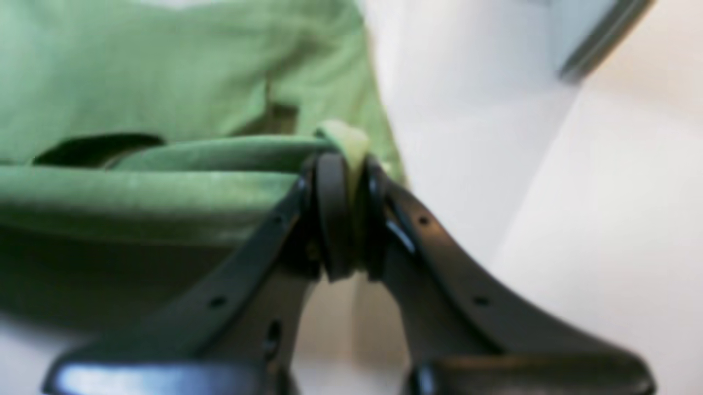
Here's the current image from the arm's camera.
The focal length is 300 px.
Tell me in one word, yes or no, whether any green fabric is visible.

Yes

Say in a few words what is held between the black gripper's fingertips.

a fold of green fabric

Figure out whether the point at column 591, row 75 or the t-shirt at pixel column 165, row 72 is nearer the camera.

Closer: the t-shirt at pixel column 165, row 72

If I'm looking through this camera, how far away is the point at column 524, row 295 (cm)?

21.1 centimeters from the camera.

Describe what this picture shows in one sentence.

A black two-fingered gripper pinches a piece of green fabric above a pale surface.

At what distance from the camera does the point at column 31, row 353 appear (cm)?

Maybe 17.3 centimeters.

